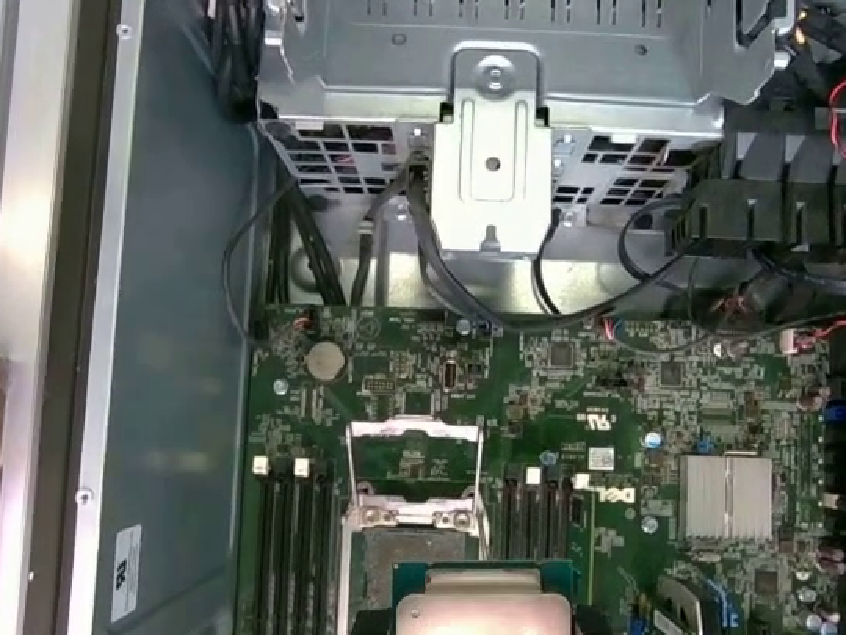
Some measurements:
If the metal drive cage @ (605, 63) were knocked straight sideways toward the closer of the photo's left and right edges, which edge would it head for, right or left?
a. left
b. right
b
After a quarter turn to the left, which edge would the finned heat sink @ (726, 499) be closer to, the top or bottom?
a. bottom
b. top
b
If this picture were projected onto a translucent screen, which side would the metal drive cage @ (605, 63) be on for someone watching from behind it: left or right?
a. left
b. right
a
